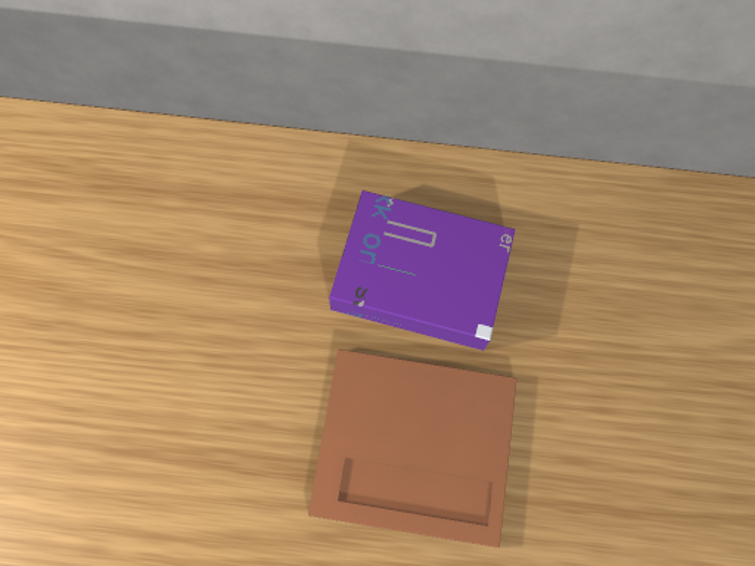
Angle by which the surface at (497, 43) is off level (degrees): 90
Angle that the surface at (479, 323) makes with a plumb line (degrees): 90
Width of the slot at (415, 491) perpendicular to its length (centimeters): 2
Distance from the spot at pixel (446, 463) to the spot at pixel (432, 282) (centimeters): 10
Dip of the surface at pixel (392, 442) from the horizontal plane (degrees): 0
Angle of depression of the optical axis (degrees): 71
